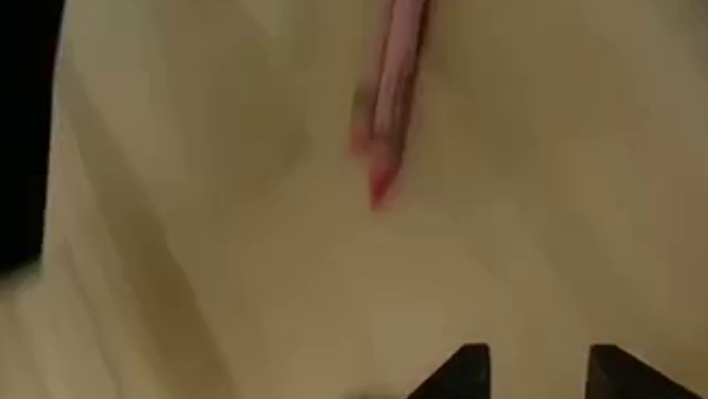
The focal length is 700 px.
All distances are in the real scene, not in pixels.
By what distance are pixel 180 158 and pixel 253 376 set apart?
3.20 inches

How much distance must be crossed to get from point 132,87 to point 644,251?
19.7 centimetres

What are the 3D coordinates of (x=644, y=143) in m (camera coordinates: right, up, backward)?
(0.070, 0.014, -0.162)

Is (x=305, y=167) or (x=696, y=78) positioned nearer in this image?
(x=696, y=78)

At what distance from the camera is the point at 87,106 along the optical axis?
0.293m

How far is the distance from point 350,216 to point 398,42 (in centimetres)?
5.2

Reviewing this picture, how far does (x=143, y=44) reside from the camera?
0.276 meters

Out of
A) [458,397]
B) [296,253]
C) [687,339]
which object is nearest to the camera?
[458,397]

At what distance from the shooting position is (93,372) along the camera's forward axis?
27.4 cm

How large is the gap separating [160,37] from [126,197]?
5.9cm

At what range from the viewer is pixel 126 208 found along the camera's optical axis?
273mm

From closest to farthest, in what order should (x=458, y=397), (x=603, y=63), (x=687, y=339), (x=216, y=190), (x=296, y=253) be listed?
(x=458, y=397) < (x=687, y=339) < (x=603, y=63) < (x=296, y=253) < (x=216, y=190)

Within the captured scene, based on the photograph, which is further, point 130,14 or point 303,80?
point 130,14

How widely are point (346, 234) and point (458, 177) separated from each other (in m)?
0.040

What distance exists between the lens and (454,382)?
8.7 cm

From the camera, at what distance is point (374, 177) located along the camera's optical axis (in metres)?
0.208

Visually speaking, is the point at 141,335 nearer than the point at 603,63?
No

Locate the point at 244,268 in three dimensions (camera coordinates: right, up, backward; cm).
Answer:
(-3.4, -2.3, -23.5)

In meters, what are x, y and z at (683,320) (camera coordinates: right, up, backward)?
(0.076, -0.028, -0.151)

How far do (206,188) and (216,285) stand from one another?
0.033 meters

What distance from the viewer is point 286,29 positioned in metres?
0.236

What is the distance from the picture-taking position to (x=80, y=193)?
289 mm

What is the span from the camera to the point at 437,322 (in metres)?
0.190
